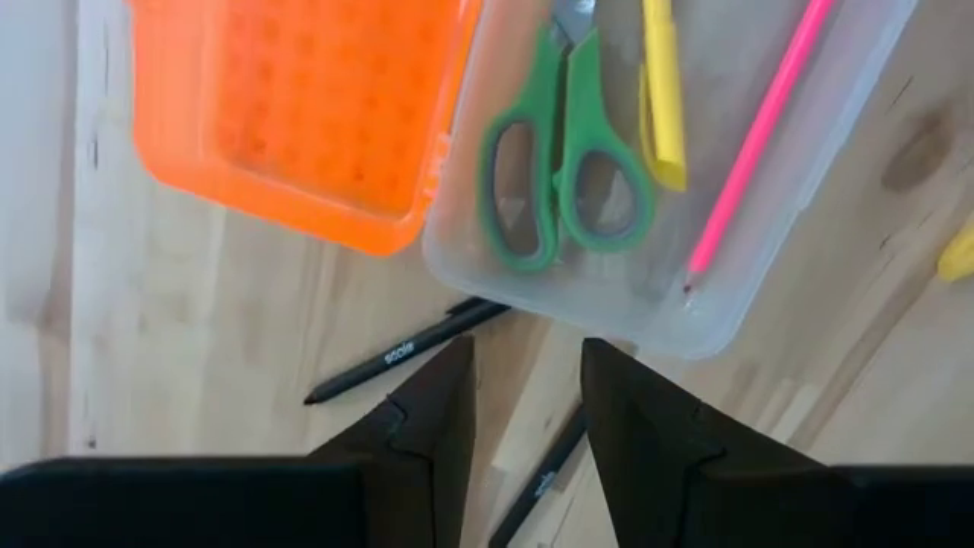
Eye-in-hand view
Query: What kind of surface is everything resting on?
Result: A light wooden surface
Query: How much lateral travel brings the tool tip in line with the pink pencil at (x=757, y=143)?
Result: right 9.8 cm
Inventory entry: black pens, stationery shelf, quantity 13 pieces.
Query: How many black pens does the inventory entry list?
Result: The inventory entry lists 13 pieces.
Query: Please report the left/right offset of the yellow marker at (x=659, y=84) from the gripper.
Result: right 5.5 cm
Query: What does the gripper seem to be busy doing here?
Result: Probably picking up a black pen
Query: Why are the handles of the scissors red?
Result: The scissors' handles are actually green, not red.
